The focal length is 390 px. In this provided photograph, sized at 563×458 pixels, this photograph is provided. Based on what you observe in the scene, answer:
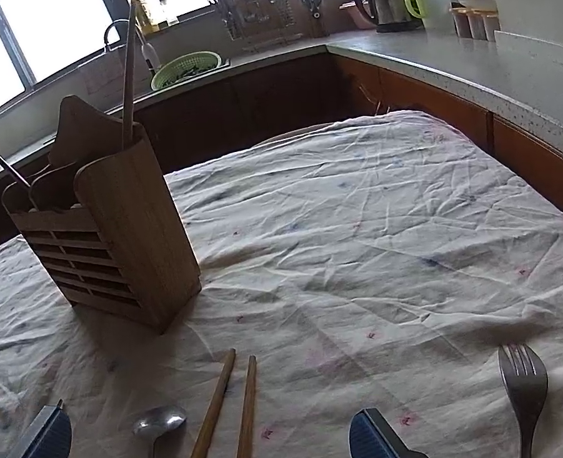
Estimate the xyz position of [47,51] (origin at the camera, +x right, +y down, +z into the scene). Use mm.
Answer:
(-1231, -1088, 1735)

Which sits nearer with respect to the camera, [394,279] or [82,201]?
[82,201]

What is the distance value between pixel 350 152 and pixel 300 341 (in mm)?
298

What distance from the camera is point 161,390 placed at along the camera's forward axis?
22.5 centimetres

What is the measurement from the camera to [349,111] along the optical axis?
128.0 cm

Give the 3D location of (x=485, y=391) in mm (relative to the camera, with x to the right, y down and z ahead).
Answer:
(115, 79, 174)

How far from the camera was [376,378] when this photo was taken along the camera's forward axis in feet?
0.66

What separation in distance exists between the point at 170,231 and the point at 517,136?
43.3 cm

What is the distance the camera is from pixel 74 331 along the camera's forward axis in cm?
30.3

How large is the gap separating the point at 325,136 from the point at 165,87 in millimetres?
1073

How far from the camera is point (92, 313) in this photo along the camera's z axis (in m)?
0.32

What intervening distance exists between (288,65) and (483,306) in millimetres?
1212

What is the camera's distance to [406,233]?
1.009ft

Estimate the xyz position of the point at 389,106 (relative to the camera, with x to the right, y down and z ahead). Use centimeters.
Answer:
(27.2, -30.5, 89.4)

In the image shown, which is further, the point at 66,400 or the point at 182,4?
the point at 182,4

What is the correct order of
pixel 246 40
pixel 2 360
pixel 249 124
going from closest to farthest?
pixel 2 360, pixel 249 124, pixel 246 40

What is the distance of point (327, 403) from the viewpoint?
0.19 m

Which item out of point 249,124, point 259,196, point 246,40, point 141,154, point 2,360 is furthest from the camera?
point 246,40

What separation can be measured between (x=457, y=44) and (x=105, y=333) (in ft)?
3.24

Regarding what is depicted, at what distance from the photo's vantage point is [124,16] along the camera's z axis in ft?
5.60

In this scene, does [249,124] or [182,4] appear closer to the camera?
[249,124]

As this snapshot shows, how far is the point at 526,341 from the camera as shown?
0.19 metres

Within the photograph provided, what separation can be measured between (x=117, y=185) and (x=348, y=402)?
0.19 metres
